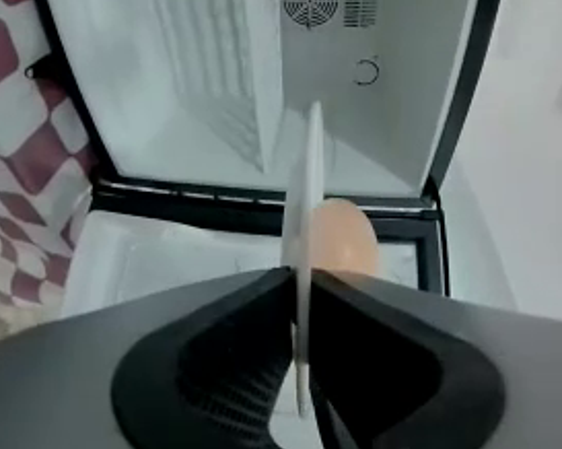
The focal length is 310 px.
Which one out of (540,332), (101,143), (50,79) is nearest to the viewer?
(540,332)

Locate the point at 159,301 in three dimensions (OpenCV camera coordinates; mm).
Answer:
(-35, 23, 92)

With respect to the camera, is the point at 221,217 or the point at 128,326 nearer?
the point at 128,326

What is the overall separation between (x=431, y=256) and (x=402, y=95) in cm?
20.8

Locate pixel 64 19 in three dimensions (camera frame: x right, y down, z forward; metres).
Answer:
(-0.242, -0.201, 0.248)

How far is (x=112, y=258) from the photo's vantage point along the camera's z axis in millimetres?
377

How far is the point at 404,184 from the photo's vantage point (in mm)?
371

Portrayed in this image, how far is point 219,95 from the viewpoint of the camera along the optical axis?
51.6cm

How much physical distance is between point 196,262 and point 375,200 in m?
0.225

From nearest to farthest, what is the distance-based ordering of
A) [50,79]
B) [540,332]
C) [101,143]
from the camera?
1. [540,332]
2. [50,79]
3. [101,143]

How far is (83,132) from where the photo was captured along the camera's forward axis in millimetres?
384

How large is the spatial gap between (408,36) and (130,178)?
16.78 inches

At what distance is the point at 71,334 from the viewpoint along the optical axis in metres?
0.072

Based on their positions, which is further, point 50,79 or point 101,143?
point 101,143

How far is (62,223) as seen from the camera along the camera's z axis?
388 mm

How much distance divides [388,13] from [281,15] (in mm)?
160

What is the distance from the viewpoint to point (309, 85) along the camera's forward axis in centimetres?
47.6

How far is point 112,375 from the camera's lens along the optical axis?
0.197 ft

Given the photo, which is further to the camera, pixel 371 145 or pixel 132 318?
pixel 371 145

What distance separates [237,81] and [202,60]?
71mm

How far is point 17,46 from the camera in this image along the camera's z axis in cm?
24.5

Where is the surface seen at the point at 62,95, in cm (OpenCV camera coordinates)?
(-28.5, -14.6, 33.1)

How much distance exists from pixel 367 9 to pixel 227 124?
0.280 m
